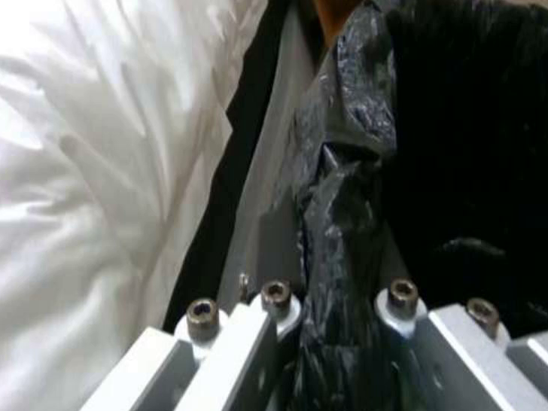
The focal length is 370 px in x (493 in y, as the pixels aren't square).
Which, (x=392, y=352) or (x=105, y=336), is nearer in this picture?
(x=392, y=352)

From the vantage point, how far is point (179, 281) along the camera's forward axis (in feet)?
1.536

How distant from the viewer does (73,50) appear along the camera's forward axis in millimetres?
349

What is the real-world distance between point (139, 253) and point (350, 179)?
30.6cm

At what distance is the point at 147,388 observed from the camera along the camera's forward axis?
2.94 inches

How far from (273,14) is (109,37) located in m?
0.703

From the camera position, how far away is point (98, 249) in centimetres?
30.8

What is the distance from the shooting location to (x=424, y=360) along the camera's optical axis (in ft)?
0.280

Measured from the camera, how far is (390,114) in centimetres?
11.0

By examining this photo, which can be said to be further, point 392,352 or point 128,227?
point 128,227

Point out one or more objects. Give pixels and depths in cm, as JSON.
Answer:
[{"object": "crinkly black bag", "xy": [508, 127], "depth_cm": 17.7}]

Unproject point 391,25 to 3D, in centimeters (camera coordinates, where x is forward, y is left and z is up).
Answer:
(13.6, -4.4, 5.0)

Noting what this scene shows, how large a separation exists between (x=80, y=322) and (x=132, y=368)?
0.227m

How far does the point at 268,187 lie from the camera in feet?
2.308

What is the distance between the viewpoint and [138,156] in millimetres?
380

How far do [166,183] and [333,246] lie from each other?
34.4 centimetres

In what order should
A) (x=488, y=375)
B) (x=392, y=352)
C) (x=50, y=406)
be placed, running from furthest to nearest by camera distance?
1. (x=50, y=406)
2. (x=392, y=352)
3. (x=488, y=375)

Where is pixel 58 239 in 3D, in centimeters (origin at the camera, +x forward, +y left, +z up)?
(27.8, 16.3, -1.9)
